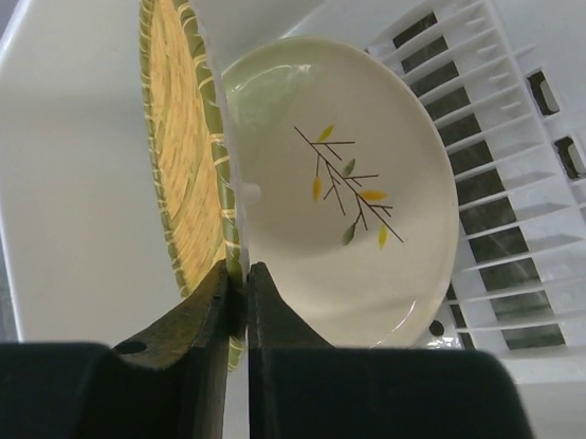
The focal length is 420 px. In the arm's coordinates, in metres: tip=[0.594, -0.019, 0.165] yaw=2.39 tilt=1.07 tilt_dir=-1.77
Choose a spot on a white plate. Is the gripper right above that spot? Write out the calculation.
White plate: at (354, 220)
Spot straight below the gripper: (382, 248)
Error right in the picture ≈ -0.016 m
Error up in the picture ≈ 0.015 m
Picture right, in the arm's axes = (cos(yaw), sin(yaw)) = (cos(2.39), sin(2.39)) = (-0.731, 0.683)
Picture up, in the arm's axes = (-sin(yaw), cos(yaw)) = (-0.683, -0.731)
Move = error right × picture right + error up × picture up = -0.016 × (-0.731, 0.683) + 0.015 × (-0.683, -0.731) = (0.001, -0.022) m
Target = tip + move = (0.594, -0.019) + (0.001, -0.022) = (0.595, -0.041) m
Length of the move = √(0.001² + (-0.022)²) = 0.022 m
Lined up (within 0.02 m)? 0.022 ≥ 0.02, so no
